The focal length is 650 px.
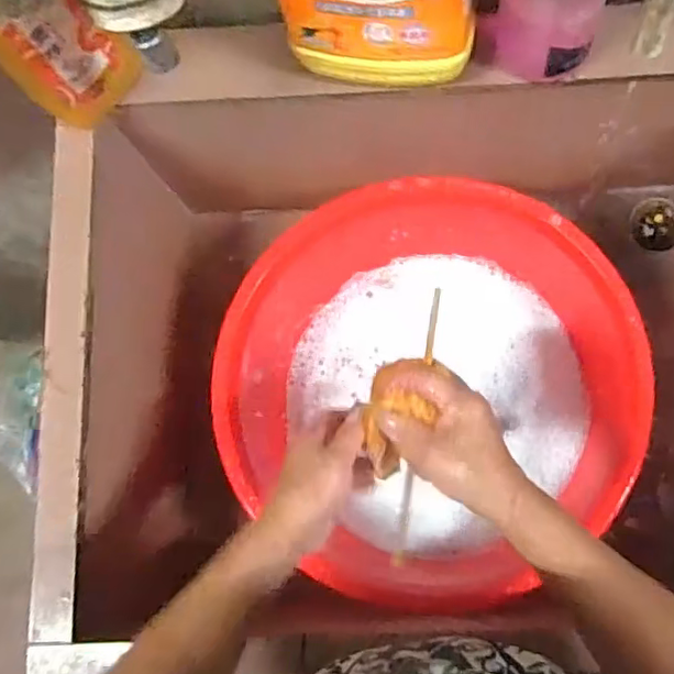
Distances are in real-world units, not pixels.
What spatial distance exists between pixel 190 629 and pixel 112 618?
21.0 centimetres

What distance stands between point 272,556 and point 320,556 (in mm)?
158

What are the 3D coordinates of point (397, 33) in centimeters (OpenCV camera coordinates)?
(5.1, -22.7, 52.2)

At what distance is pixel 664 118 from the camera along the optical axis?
64.8 centimetres

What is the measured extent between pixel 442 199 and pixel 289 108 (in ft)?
0.620

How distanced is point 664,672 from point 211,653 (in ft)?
0.903

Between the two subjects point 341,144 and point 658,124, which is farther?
point 341,144

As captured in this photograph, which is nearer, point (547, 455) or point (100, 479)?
point (100, 479)

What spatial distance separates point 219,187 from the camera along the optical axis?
749mm

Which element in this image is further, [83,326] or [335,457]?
[83,326]

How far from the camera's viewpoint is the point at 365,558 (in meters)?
0.584

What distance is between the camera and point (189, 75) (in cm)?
66.7

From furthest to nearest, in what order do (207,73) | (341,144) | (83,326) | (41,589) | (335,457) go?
(341,144), (207,73), (83,326), (41,589), (335,457)

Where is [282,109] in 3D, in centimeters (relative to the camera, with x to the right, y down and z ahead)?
(-4.9, -22.9, 71.5)

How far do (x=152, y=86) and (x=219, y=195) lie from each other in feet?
0.430

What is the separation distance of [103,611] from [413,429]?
1.047 feet

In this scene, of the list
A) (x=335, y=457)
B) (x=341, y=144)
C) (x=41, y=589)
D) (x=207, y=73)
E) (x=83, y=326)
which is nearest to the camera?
(x=335, y=457)

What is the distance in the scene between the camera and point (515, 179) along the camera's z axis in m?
0.746

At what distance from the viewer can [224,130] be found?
0.712 meters

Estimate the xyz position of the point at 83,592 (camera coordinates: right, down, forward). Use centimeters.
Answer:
(-20.5, 21.3, 54.7)

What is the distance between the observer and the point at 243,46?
0.682m

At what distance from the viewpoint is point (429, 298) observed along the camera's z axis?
733mm

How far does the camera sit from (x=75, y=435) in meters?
0.574
